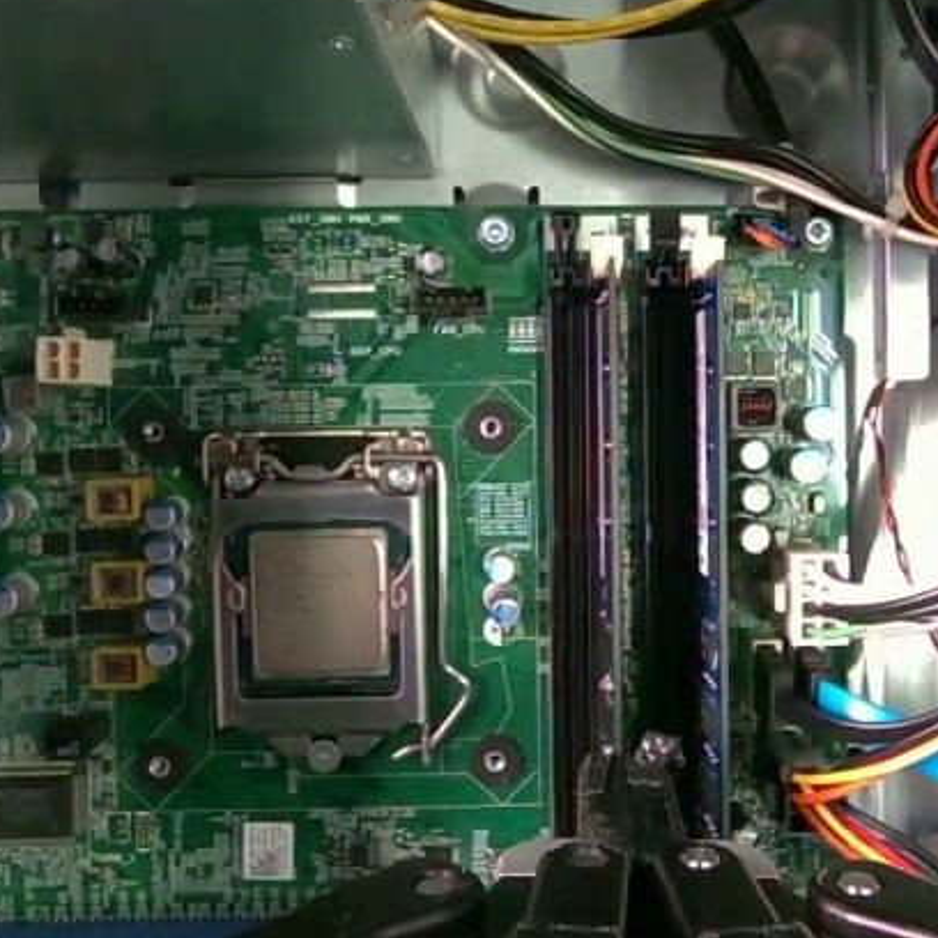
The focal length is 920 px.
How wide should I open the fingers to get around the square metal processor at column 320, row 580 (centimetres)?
2.9

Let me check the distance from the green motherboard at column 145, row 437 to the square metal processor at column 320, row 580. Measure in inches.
2.0

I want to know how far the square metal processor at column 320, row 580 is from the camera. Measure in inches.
7.8

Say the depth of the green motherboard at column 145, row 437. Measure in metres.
0.202

